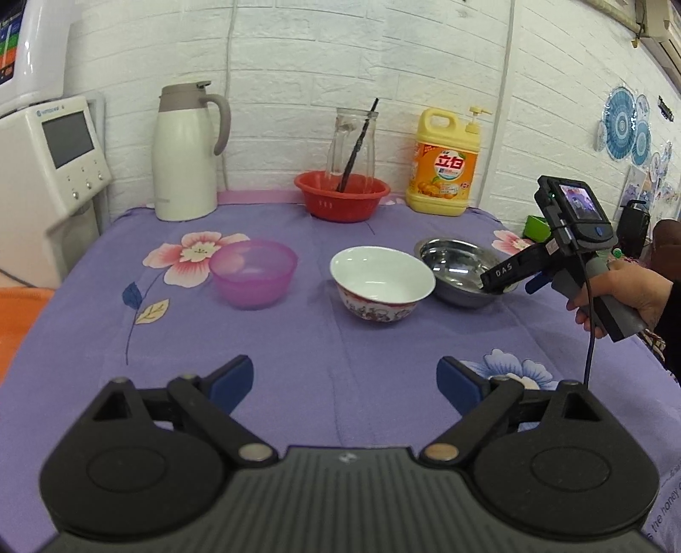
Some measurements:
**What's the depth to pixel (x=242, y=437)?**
2.5 inches

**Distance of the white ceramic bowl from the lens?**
15.0 inches

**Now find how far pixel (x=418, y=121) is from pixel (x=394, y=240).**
13.7 inches

